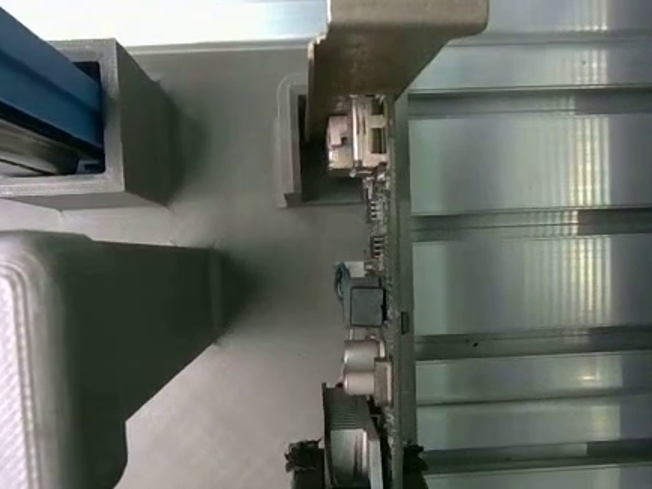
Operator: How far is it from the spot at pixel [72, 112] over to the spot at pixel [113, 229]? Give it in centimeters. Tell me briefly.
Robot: approx 6 cm
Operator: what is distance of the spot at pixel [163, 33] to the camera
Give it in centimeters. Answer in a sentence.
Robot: The spot at pixel [163, 33] sits about 20 cm away.
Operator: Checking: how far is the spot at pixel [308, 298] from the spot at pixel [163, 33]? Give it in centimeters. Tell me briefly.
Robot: Looks like 10 cm.
